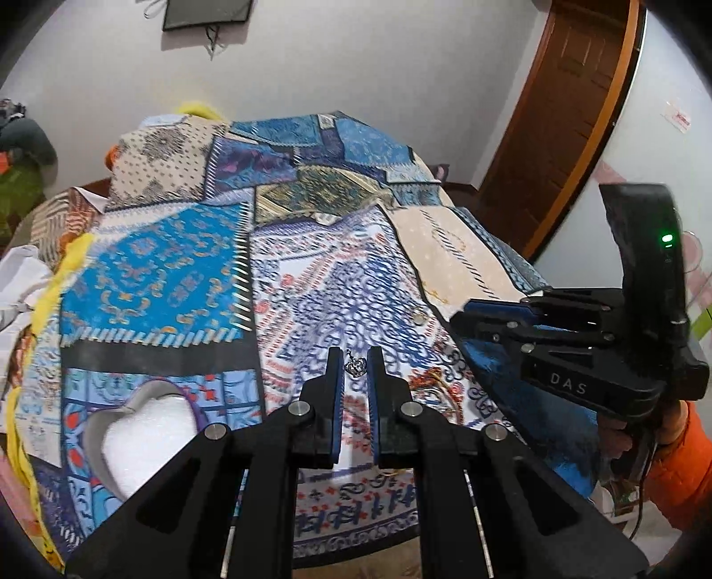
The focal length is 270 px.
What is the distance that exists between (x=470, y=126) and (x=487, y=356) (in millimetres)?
2019

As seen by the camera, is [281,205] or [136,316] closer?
[136,316]

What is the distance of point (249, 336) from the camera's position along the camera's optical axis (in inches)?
8.65

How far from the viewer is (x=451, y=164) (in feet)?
6.11

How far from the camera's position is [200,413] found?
158 millimetres

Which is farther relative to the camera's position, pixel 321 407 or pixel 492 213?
pixel 492 213

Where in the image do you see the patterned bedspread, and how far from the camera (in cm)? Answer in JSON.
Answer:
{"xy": [178, 267], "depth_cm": 23.9}

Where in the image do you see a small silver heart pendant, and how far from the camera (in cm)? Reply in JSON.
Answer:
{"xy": [355, 366], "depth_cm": 17.5}

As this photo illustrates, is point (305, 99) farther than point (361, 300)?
Yes

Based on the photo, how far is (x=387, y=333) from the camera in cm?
19.8

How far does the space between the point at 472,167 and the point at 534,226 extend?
29.52 inches

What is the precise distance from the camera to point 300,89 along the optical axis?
3.594 feet

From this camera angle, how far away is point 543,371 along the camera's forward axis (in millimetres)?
100

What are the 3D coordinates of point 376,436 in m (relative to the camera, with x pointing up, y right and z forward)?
(-0.044, 0.006, 0.073)

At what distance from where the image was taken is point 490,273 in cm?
32.8

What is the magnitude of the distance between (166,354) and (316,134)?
2.245 ft

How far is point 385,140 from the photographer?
0.69m

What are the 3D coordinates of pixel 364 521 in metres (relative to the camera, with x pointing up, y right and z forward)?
(-0.122, 0.004, 0.104)

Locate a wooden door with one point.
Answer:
(570, 125)

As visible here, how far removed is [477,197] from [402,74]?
4.147ft
